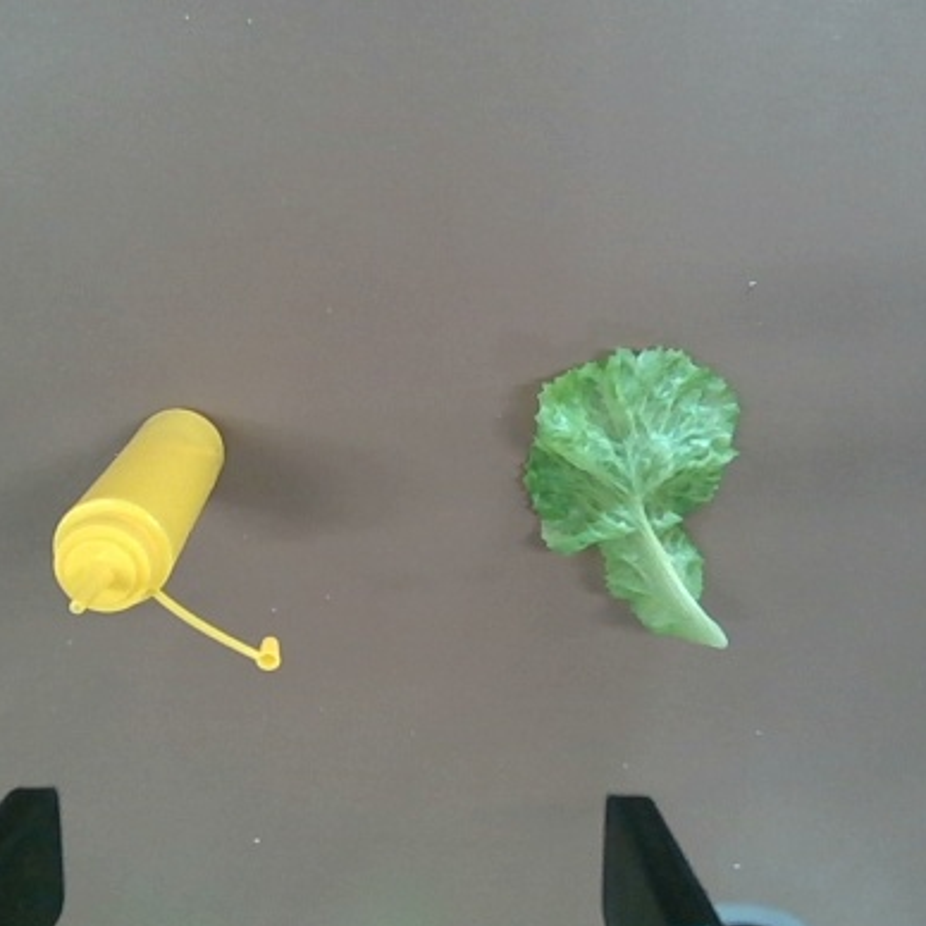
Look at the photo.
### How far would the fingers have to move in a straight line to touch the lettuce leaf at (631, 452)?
roughly 35.5 cm

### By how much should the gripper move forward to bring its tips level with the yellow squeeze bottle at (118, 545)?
19.6 cm in the pointing direction.

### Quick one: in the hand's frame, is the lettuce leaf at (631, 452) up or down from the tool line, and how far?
It's 3.6 cm up in the gripper's frame.

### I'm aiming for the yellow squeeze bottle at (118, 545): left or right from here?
I'd say left.

